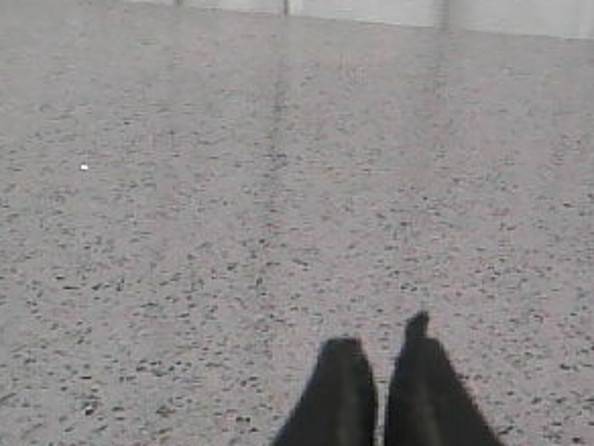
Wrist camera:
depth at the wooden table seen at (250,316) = Wooden table not visible.
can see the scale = No.
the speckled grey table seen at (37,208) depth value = 39cm.
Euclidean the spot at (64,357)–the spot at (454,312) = 12cm.
